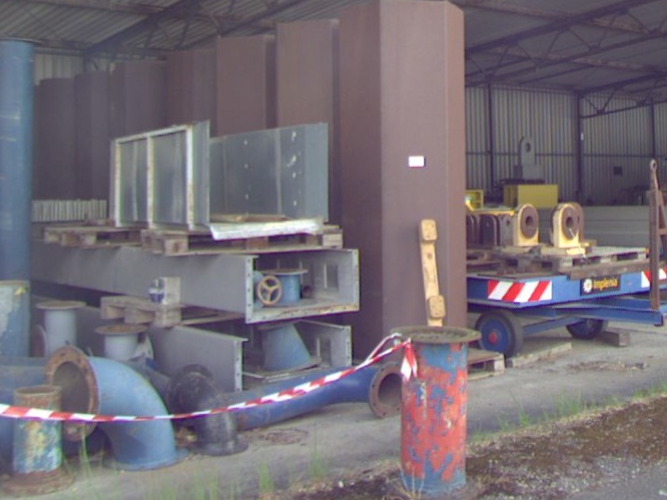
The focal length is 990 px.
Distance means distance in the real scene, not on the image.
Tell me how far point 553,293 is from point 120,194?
3391 mm

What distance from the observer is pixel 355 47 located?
7.12 meters

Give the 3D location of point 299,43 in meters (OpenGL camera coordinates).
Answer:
(-0.27, 1.58, -7.78)

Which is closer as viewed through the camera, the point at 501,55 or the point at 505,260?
the point at 505,260

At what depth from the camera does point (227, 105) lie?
8657mm

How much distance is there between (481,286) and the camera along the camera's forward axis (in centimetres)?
784

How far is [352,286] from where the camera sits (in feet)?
23.9

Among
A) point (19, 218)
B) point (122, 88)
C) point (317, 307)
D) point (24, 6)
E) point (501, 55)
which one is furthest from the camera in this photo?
point (501, 55)

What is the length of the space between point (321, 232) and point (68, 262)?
2666 millimetres

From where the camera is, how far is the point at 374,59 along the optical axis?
7.00m

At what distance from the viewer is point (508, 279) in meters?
7.57

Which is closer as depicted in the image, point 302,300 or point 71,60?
point 302,300

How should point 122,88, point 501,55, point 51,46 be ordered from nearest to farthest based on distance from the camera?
point 122,88 → point 51,46 → point 501,55

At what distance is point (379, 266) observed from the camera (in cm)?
704

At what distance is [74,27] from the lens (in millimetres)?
18183

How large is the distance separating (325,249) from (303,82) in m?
1.60

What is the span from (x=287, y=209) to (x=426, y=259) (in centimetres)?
106

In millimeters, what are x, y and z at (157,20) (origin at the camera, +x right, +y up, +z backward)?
(-2988, 3769, -16845)

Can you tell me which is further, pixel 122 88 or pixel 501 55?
pixel 501 55

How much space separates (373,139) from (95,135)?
4.91 m

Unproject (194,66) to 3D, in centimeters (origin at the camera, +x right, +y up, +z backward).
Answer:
(-131, 167, -936)

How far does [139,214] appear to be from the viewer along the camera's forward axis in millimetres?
7256

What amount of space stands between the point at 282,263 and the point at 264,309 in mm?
1193
